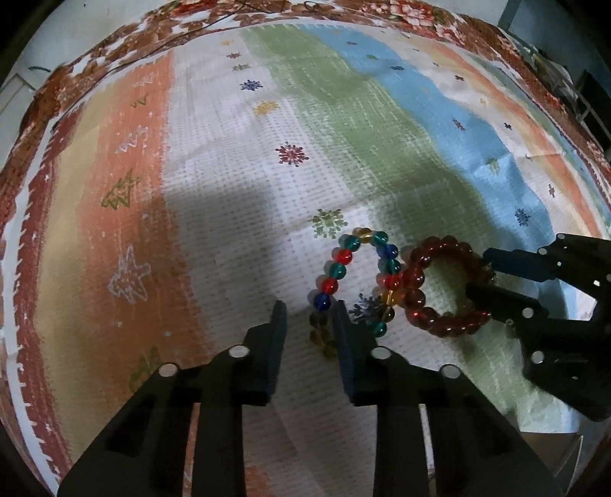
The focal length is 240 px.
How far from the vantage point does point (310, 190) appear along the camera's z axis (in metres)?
0.146

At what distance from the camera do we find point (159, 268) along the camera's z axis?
0.120 m

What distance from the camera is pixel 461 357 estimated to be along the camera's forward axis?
11.3cm

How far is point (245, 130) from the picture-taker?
0.533 feet

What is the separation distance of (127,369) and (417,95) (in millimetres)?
358

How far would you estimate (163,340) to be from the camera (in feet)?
0.346

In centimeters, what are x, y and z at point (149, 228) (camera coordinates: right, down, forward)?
(-10.5, -1.6, 12.7)

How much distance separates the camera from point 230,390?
6.0cm

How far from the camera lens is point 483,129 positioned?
194 mm

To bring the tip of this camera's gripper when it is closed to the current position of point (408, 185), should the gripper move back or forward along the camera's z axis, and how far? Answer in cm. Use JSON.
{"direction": "forward", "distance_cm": 2.4}

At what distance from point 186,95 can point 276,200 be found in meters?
0.178

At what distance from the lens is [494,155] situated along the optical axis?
178 millimetres

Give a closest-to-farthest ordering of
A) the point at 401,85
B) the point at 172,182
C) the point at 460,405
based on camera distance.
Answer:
the point at 460,405
the point at 172,182
the point at 401,85

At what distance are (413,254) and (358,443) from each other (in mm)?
113

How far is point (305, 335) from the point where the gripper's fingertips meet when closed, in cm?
1.8

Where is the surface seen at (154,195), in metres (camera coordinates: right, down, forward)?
(-0.109, -0.040, 0.136)

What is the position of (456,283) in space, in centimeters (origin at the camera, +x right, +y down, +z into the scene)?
(9.6, 2.0, 13.1)

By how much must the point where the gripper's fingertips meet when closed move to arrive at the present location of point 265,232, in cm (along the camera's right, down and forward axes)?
(-2.5, -4.6, 0.2)

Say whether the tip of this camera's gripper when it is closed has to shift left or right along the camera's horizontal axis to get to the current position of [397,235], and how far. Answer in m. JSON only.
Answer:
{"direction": "right", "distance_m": 0.055}

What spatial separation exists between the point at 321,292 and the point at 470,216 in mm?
133

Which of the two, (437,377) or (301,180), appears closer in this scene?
(437,377)

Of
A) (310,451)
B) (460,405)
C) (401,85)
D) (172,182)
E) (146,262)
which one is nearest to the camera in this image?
(460,405)

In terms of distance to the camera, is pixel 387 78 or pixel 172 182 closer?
pixel 172 182

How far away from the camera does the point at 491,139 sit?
187 mm

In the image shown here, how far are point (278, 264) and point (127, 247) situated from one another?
0.105m

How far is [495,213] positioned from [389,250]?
0.124 m
